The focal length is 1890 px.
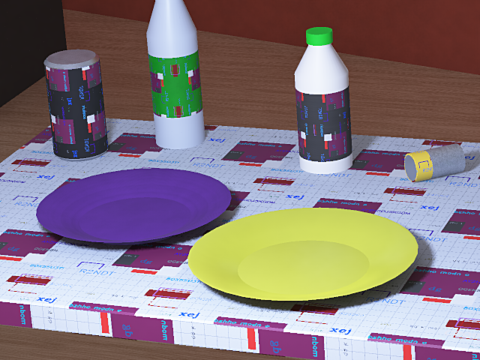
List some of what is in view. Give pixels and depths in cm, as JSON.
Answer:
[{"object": "battery", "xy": [434, 163], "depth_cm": 211.3}, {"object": "plate", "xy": [302, 253], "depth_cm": 195.0}]

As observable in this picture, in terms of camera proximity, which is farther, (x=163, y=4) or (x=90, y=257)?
(x=163, y=4)

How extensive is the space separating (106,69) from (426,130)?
1.079 meters

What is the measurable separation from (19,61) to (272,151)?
3046 mm

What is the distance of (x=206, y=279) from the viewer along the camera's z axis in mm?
1871

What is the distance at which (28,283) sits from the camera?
6.358ft

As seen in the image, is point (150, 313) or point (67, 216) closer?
point (150, 313)

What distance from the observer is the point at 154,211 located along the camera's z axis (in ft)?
6.839

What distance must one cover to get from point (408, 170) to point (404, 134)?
8.568 ft

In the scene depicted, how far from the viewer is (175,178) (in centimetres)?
214.1

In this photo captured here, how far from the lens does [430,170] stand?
2.113 metres

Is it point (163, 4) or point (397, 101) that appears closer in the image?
point (163, 4)

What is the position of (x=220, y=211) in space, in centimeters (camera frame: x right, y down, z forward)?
(-2.1, 3.3, 203.1)

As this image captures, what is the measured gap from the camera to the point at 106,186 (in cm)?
214.0

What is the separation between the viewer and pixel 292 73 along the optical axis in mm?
5239

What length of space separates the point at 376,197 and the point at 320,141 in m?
0.107

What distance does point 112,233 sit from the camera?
2.035m

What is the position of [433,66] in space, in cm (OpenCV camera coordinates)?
(53.1, -31.2, 520.6)
